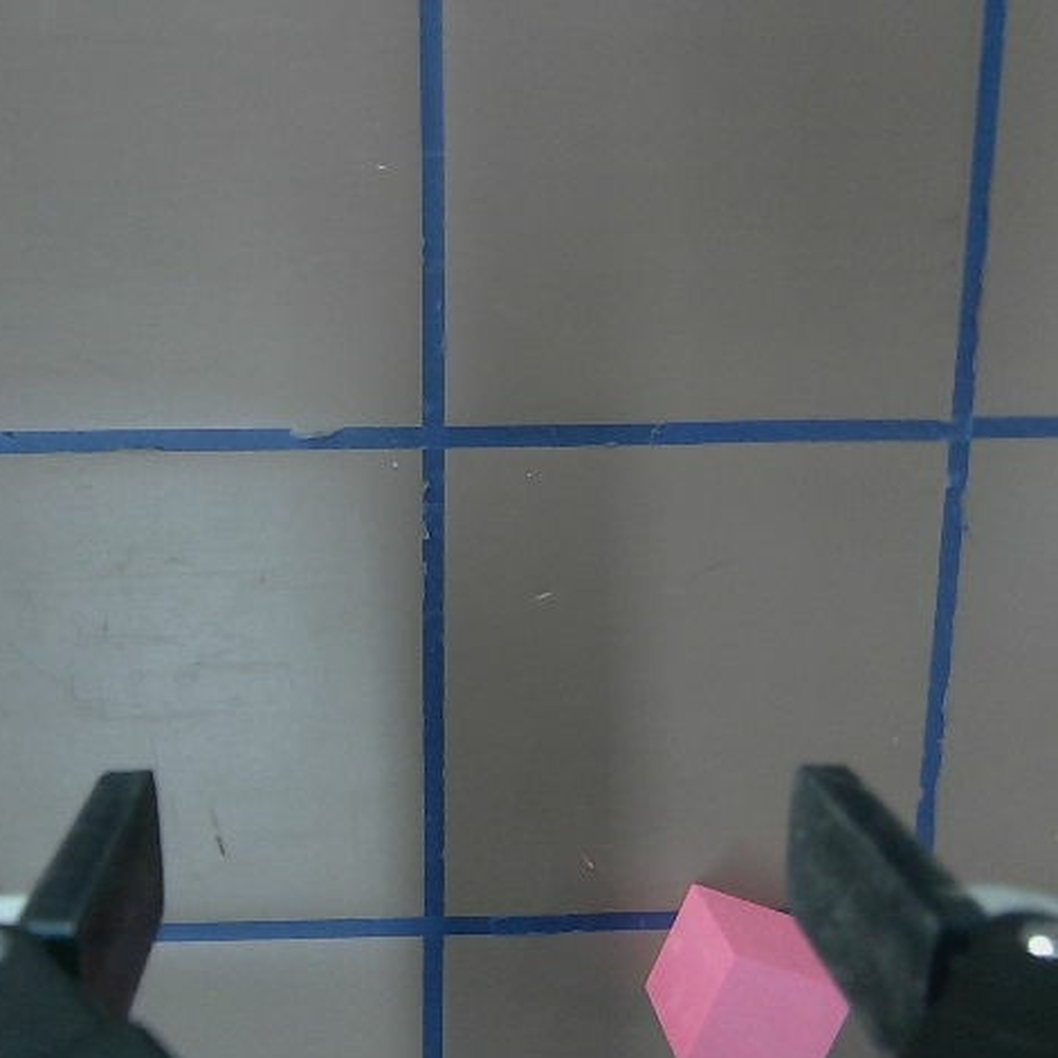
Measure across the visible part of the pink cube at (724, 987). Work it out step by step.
Physical span ≈ 8.4 cm
Edge pixels: (658, 957), (834, 1037)
Span in pixels = √((834 − 658)² + (1037 − 957)²) = 193 px
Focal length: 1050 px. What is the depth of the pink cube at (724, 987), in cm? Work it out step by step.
Distance from the camera = focal length × physical span ÷ span in pixels = 1050 × 8.4 ÷ 193 = 45.7 cm
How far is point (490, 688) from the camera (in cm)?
49.2
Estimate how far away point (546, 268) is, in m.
0.460
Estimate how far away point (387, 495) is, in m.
0.475
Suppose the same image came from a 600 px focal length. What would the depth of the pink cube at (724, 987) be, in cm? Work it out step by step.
Distance from the camera = focal length × physical span ÷ span in pixels = 600 × 8.4 ÷ 193 = 26.1 cm
